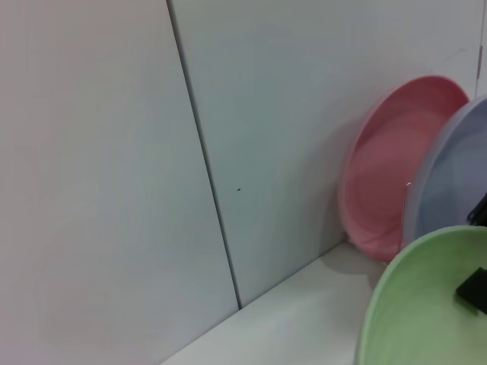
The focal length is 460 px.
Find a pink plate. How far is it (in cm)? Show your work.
Pixel: (398, 132)
Edge pixels: (354, 242), (431, 76)
Span in pixels = sqrt((431 - 354)**2 + (242 - 76)**2) = 183 px
Actual span ~ 18.1 cm
Depth = focal length * actual span / span in pixels = 460 * 18.1 / 183 = 45.5 cm
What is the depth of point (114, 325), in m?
0.403
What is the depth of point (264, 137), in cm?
43.0
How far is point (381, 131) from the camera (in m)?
0.479
